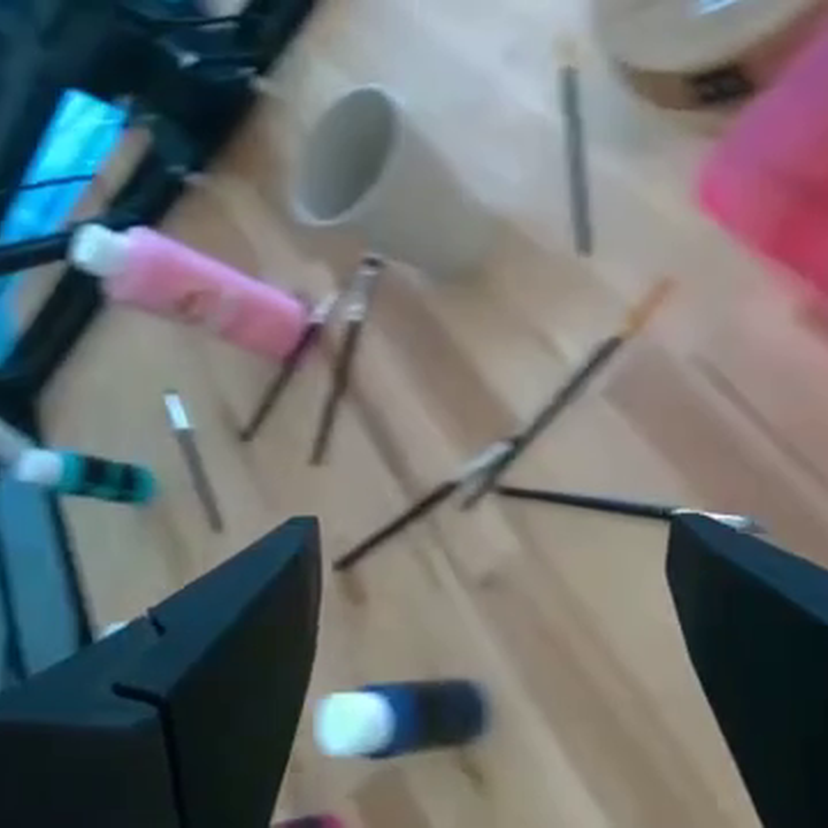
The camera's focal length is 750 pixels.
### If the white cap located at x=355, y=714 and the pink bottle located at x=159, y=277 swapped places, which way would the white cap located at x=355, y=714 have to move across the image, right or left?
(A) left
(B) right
A

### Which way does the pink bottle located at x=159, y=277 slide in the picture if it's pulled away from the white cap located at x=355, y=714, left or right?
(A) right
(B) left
B

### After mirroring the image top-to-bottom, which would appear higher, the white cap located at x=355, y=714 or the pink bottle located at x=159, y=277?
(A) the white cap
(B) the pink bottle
A

